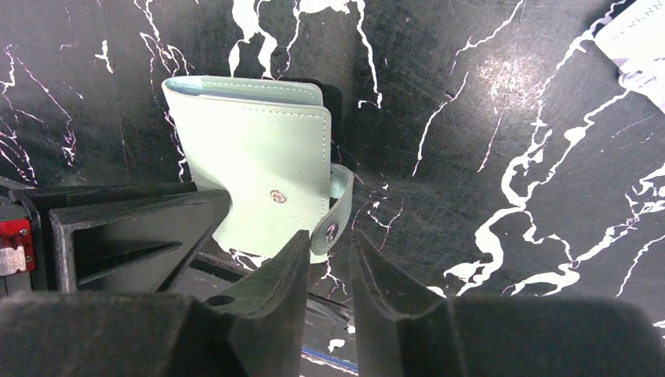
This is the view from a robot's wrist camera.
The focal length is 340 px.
1. For the longest reach from an image edge to the white card at [631, 38], should the arm enter from the left or right edge?
1: left
2: right
1
2. Cropping away the half of the image without the white card at [631, 38], which half would be kept, left or right?
1: left
2: right
2
